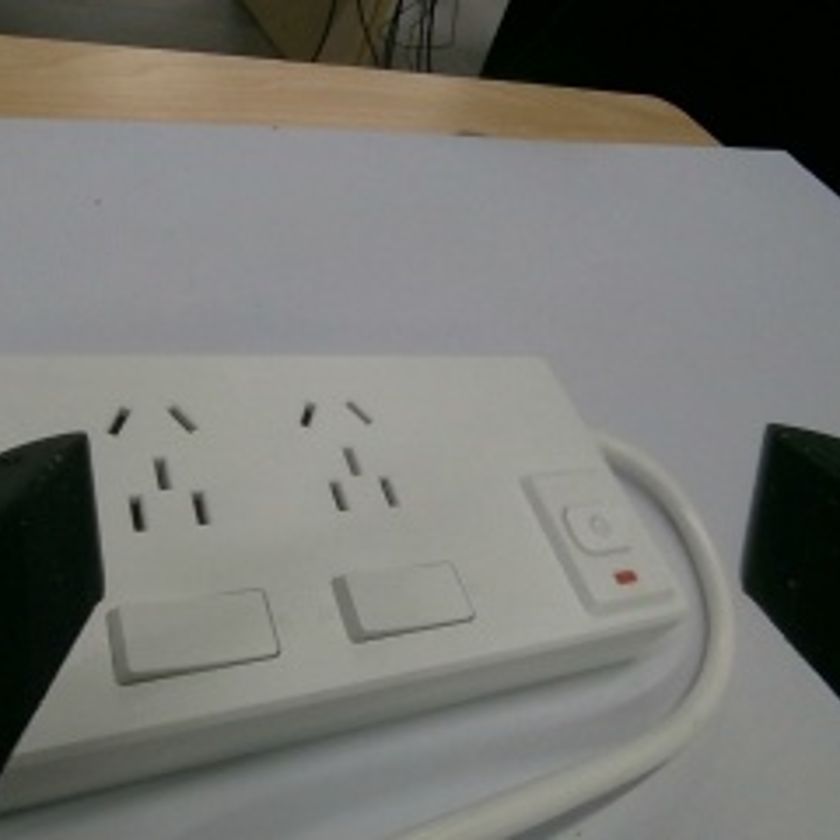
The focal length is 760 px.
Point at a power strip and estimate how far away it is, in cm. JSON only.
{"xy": [376, 547], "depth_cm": 16.3}
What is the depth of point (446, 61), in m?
1.645
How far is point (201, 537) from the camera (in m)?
0.151
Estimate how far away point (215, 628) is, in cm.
13.8
